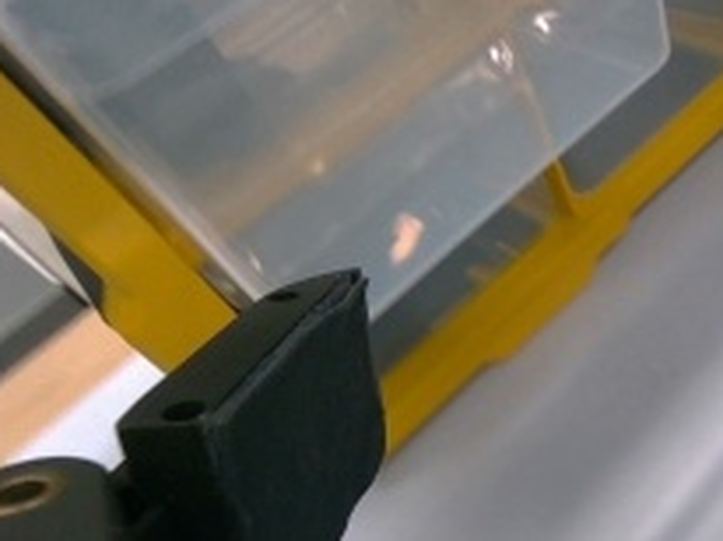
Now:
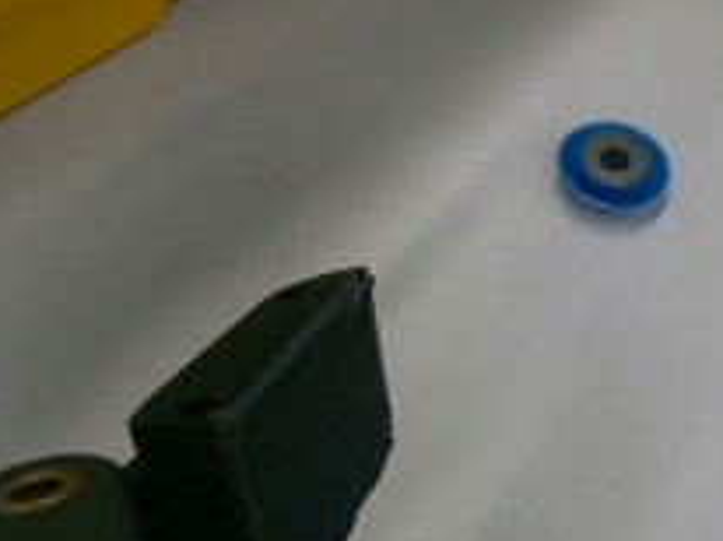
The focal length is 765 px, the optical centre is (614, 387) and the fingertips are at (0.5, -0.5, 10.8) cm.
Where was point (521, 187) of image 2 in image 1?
out of view
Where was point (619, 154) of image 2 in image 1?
out of view
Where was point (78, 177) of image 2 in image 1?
[554, 386]
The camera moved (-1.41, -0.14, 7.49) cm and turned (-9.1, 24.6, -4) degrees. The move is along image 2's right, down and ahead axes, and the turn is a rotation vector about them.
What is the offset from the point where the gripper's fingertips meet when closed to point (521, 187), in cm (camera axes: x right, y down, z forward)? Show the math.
In image 1: out of view, so can't triangulate
Depth ≈ 19.8 cm
Right of the camera = (x − centre x) × depth ÷ focal length = (521 − 614) × 19.8 ÷ 765 = -2.4 cm
Down from the camera = (y − centre y) × depth ÷ focal length = (187 − 387) × 19.8 ÷ 765 = -5.2 cm
From the fingertips = (right, down, depth) − fingertips = (-2.4, -5.2, 19.8) − (0.5, -0.5, 10.8) = (-2.9, -4.7, 9.0) cm
Is that point where the fingertips would close? no
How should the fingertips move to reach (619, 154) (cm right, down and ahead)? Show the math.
In image 1: out of view, so can't triangulate
Depth ≈ 20.2 cm
Right of the camera = (x − centre x) × depth ÷ focal length = (619 − 614) × 20.2 ÷ 765 = 0.1 cm
Down from the camera = (y − centre y) × depth ÷ focal length = (154 − 387) × 20.2 ÷ 765 = -6.2 cm
From the fingertips = (right, down, depth) − fingertips = (0.1, -6.2, 20.2) − (0.5, -0.5, 10.8) = (-0.4, -5.7, 9.4) cm
Is that point where the fingertips would close? no
